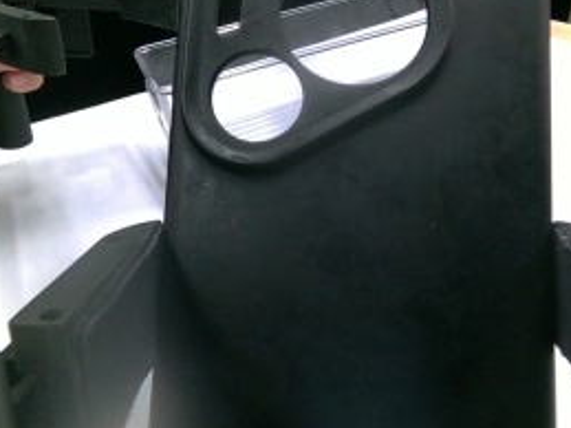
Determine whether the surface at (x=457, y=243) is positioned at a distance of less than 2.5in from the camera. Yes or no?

No.

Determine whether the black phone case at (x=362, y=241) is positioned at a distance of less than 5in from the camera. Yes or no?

Yes.

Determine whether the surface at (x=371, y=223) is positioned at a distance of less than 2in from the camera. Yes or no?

No.

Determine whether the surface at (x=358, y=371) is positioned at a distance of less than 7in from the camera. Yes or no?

Yes.

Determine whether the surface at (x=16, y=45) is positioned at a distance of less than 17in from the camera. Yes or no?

Yes.

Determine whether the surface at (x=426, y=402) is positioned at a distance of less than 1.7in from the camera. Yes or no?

No.

